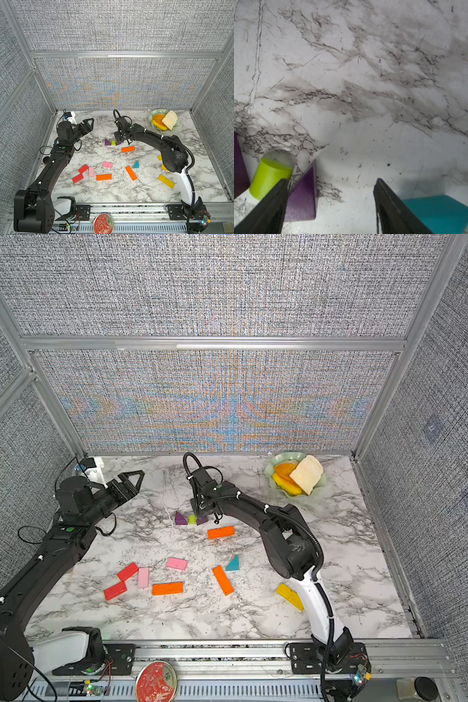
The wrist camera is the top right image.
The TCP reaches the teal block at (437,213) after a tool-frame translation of ten centimetres right, four centimetres down and one centimetre forward.
